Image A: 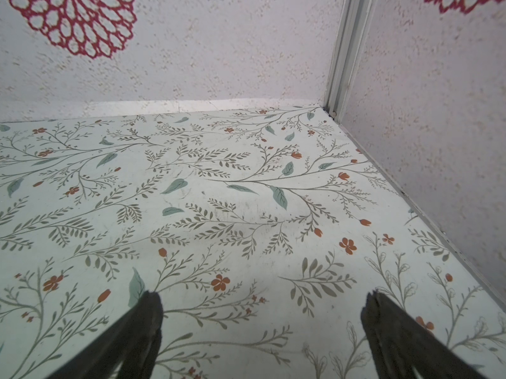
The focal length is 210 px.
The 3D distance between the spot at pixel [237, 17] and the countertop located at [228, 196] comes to 31.8 cm.
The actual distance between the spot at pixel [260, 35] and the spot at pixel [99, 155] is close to 33.6 cm.
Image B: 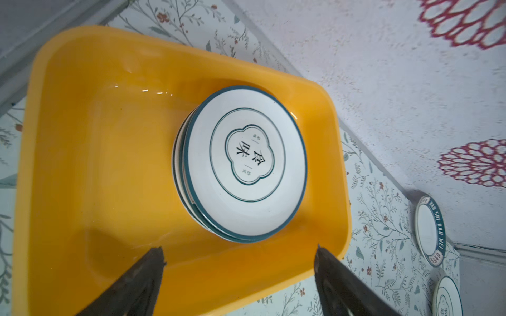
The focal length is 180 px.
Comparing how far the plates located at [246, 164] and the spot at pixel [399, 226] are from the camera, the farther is the spot at pixel [399, 226].
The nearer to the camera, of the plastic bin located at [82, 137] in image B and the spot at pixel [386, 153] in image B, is the plastic bin located at [82, 137] in image B.
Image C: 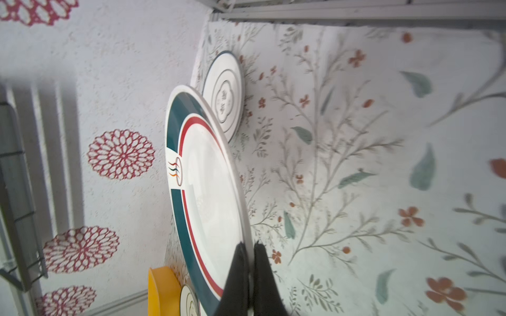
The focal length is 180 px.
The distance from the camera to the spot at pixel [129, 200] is 63.3 cm.
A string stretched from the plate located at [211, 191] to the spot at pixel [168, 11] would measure 50.2 cm.
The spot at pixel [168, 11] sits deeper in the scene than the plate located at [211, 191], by 29.2 cm.
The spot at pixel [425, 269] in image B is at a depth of 49.0 cm.
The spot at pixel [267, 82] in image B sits 24.7 cm from the camera.
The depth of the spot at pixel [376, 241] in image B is 40.7 cm.
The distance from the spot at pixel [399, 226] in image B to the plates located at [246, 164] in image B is 50.2 cm.
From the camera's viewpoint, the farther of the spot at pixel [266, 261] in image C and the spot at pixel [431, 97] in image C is the spot at pixel [431, 97] in image C.
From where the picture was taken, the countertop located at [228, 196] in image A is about 25.7 cm away.
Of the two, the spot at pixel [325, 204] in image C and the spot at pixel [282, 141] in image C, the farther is the spot at pixel [282, 141] in image C.
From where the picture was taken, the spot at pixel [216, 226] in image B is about 18.7 cm away.
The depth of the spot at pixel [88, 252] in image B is 17.5 cm.
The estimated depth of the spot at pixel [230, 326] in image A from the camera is 16.4 cm.
